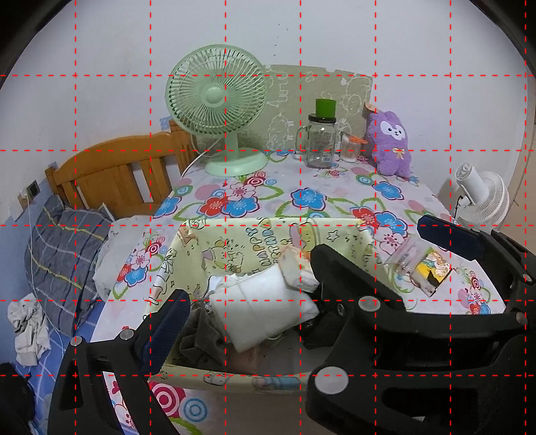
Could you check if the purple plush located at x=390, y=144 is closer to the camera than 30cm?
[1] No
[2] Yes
1
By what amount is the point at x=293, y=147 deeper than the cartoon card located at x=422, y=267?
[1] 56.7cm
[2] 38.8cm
2
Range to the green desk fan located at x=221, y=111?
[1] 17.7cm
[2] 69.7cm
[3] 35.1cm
3
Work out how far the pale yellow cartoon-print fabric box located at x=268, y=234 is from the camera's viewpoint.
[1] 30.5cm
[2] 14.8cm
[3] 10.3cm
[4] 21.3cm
4
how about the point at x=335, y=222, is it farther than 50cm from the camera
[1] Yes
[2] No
2
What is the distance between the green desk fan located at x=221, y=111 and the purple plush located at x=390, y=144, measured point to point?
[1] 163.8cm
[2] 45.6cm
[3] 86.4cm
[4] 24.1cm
2
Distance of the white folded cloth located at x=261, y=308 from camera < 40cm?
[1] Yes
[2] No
1
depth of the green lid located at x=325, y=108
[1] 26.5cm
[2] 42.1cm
2
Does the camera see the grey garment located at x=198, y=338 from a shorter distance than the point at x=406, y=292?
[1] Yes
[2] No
1
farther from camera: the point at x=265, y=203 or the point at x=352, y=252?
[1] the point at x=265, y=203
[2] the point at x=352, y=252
1
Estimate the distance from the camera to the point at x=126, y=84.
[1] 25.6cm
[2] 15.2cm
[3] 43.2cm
3
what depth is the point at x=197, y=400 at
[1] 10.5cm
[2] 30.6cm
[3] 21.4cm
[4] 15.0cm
4
